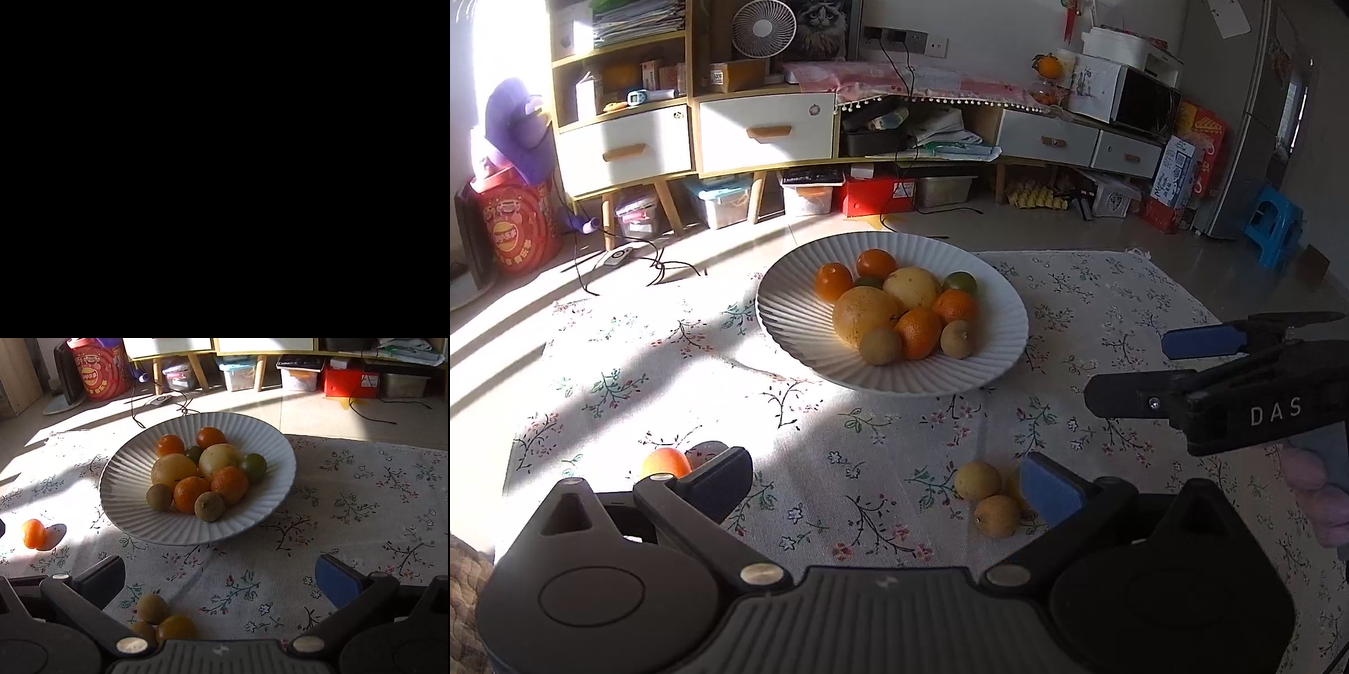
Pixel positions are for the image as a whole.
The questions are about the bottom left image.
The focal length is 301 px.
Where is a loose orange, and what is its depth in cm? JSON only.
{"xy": [35, 533], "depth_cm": 28.1}
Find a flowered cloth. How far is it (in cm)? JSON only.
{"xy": [403, 505], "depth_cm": 27.3}
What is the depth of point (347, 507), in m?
0.283
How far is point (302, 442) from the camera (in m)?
0.363
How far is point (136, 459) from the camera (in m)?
0.340
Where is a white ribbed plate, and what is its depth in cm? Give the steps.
Location: (126, 496)
Edges: (100, 494), (298, 464)
Apparent size = √((298 − 100)² + (494 − 464)²) = 200 px
True size ≈ 19.7 cm
Depth = focal length × true size ÷ apparent size = 301 × 19.7 ÷ 200 = 29.6 cm
